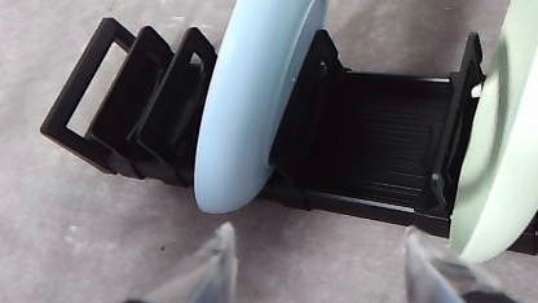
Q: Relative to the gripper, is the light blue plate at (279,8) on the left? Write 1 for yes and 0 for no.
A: 1
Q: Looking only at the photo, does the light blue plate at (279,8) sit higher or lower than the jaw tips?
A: Higher.
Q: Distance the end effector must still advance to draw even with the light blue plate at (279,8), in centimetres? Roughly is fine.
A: Approximately 19 cm.
